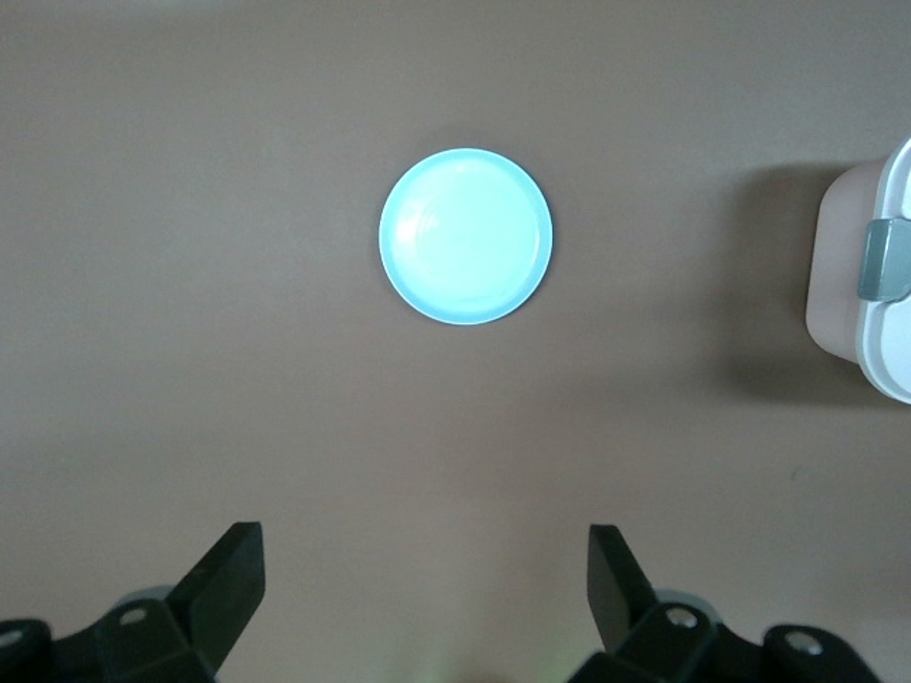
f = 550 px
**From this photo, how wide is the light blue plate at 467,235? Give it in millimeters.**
Around 183 mm across.

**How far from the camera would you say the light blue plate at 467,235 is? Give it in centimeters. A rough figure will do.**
It's roughly 60 cm from the lens.

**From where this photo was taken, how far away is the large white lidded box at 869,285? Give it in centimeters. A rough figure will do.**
Close to 44 cm.

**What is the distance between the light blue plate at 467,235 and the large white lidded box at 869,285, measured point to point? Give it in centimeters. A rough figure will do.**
Roughly 37 cm.

